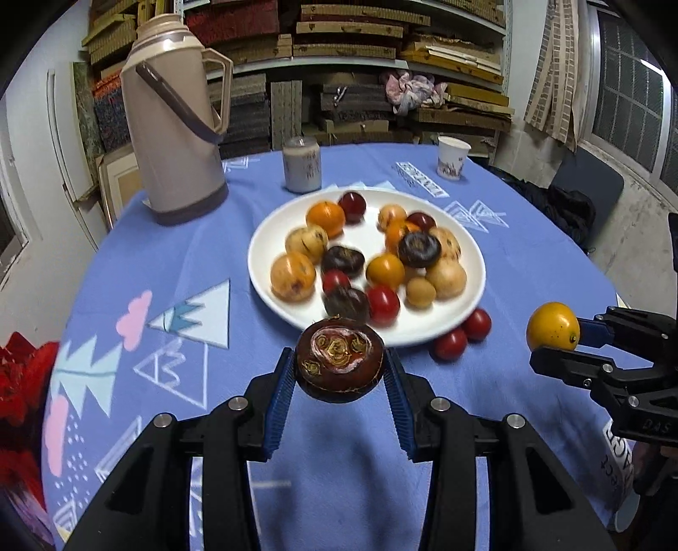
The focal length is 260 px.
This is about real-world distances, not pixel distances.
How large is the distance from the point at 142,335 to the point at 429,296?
12.04 inches

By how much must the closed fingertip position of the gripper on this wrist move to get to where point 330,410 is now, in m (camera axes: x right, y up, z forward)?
(-0.007, -0.059, 0.056)

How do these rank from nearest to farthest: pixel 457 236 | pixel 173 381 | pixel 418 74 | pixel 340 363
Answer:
1. pixel 340 363
2. pixel 173 381
3. pixel 457 236
4. pixel 418 74

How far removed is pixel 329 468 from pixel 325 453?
12 mm

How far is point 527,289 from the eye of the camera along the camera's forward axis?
276mm

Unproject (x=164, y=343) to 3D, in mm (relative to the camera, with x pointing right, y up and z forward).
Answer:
(-181, -57, 220)

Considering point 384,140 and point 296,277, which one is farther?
point 384,140

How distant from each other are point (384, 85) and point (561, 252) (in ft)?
4.217

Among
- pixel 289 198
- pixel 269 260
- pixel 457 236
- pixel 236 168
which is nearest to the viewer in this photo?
pixel 269 260

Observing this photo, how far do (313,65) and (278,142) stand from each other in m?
0.480

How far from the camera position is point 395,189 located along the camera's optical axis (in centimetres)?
44.5

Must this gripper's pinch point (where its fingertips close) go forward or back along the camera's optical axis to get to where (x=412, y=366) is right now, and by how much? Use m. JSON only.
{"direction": "forward", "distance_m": 0.082}

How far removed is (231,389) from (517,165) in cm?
194.5

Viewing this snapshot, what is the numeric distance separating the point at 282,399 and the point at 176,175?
0.404 metres

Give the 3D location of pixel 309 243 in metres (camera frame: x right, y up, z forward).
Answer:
(-0.030, 0.046, 0.258)

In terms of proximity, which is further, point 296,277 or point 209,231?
point 209,231

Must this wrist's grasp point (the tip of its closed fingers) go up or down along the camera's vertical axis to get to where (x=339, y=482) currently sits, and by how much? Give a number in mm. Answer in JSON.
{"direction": "down", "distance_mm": 101}

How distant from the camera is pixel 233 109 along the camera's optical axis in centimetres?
100.8

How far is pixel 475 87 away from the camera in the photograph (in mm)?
1045

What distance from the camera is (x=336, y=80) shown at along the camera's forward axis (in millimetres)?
1043

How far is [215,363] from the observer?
21.0cm

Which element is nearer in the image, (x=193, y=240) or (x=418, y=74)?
(x=193, y=240)

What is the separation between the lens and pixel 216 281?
0.281m

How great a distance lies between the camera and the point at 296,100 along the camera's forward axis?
1077 mm

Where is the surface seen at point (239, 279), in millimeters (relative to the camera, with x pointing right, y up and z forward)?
(-115, 10, 284)

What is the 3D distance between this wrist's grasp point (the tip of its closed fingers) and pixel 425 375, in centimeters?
11.2

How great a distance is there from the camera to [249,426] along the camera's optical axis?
6.9 cm
